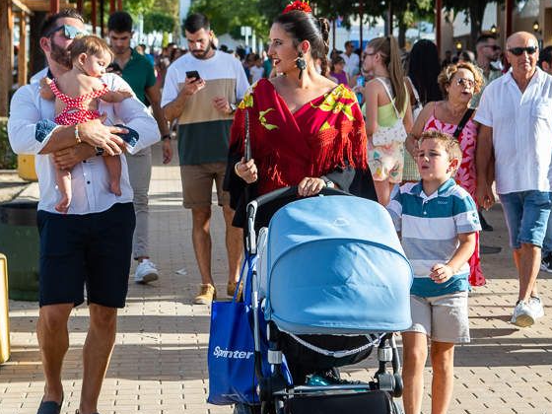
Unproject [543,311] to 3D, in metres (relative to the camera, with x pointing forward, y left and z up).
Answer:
(8.76, -2.02, -0.79)

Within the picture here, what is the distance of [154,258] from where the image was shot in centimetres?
1114

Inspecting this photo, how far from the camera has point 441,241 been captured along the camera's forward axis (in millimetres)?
5463

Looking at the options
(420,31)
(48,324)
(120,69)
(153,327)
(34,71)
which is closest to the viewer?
(48,324)

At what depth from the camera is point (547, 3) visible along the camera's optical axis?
1402 inches

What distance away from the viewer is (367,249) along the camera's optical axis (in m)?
4.35

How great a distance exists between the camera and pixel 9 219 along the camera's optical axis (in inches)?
355

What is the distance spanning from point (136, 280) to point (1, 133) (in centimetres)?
1020

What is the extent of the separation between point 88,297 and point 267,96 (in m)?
1.40

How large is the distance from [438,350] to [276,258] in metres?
1.39

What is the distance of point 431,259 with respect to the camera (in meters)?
5.46

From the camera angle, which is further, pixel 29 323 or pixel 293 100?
pixel 29 323

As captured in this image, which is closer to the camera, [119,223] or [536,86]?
[119,223]

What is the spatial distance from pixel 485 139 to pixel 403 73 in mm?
963

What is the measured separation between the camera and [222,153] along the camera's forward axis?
898 cm

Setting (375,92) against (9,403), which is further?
(375,92)

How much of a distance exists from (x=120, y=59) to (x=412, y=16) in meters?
32.1

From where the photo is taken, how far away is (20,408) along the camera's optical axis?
20.3ft

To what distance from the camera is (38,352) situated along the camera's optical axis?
24.2ft

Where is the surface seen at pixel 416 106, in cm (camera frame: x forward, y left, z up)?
(961, -116, 83)

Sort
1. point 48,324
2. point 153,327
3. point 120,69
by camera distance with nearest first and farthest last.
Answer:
point 48,324
point 153,327
point 120,69

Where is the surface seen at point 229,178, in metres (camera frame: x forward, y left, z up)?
(5.67, 0.23, 0.14)

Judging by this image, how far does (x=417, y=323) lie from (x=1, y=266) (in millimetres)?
2909
